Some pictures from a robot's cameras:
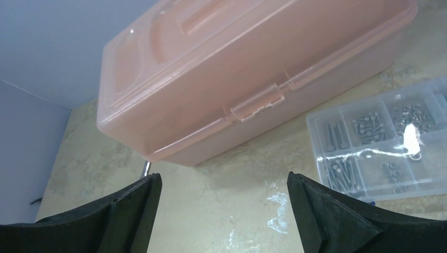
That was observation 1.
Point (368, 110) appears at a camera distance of 11.9 inches.
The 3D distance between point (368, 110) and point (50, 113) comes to 38.6 inches.
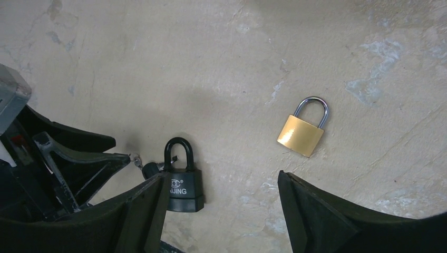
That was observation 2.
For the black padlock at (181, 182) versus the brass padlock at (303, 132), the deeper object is the black padlock.
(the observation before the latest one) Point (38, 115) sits 31.0 inches from the camera.
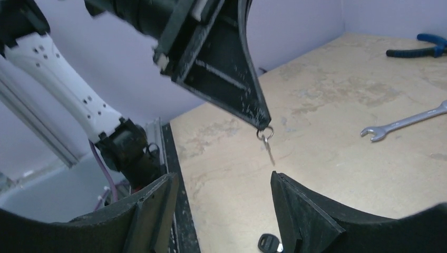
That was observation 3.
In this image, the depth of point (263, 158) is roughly 17.7 inches.
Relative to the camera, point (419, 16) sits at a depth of 22.9 inches.
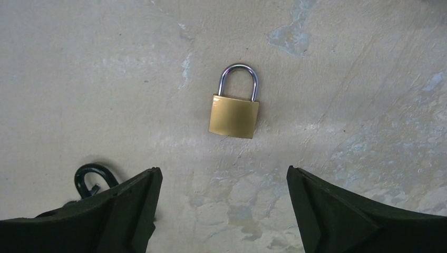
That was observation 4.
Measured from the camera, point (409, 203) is 8.2 inches away.
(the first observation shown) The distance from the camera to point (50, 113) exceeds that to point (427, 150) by 22.2 inches.
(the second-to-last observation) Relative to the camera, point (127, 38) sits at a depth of 24.9 inches.
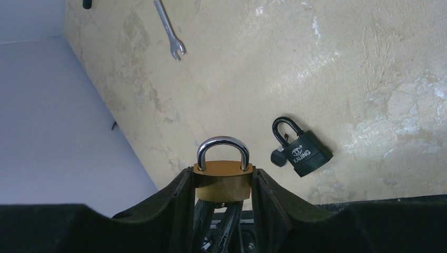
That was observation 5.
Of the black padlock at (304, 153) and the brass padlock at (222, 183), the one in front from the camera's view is the brass padlock.
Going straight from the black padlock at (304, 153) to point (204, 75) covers 8.5 inches.
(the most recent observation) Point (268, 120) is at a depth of 14.1 inches.
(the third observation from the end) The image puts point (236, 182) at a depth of 16.7 inches.
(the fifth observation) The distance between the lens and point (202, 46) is 15.0 inches.
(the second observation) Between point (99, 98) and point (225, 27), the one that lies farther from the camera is point (99, 98).
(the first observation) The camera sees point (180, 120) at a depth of 12.5 inches.
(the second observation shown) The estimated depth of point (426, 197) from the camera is 7.8 inches.
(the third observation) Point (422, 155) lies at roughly 13.2 inches from the camera.
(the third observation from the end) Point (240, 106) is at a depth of 7.5 inches.
